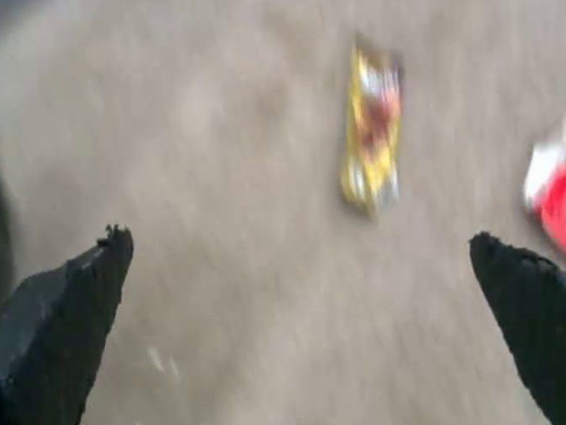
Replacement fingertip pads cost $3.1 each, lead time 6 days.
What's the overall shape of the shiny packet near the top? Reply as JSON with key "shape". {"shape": "elongated rectangle"}
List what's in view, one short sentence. A shiny yellow wrapper, a red and white item at the right edge, and two dark gripper fingers on a beige-grey surface.
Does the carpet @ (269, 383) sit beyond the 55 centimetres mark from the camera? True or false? false
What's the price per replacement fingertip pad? Each replacement fingertip pad costs $3.1.
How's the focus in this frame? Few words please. Blurry, looks like motion blur
